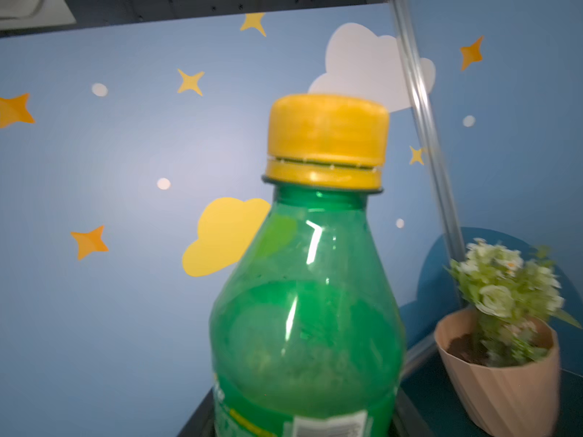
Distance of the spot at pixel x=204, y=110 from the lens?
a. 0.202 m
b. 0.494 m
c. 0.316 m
b
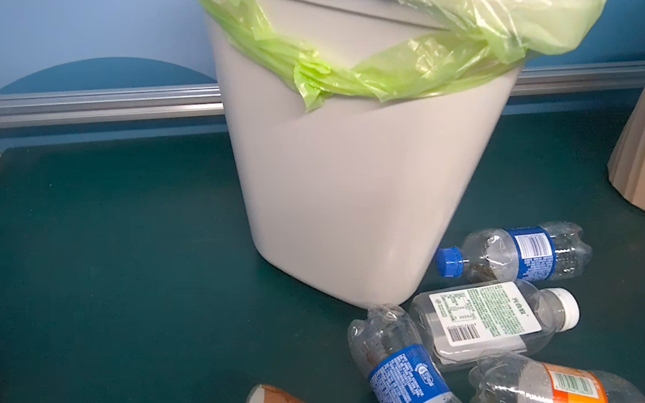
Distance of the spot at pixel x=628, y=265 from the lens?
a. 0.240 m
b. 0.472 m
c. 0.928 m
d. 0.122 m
b
